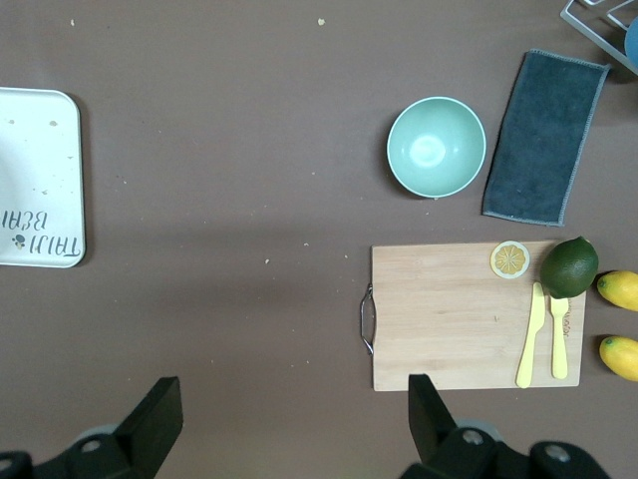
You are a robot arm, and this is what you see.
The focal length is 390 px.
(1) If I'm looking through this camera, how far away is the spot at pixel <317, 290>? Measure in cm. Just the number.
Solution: 60.2
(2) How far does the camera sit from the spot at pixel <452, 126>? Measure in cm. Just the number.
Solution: 53.7
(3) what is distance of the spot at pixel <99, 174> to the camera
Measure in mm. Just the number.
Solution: 581
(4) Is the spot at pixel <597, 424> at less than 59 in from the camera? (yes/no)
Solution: yes
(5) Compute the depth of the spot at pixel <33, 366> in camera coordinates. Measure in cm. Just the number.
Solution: 63.3
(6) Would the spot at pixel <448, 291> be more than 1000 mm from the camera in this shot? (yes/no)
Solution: no
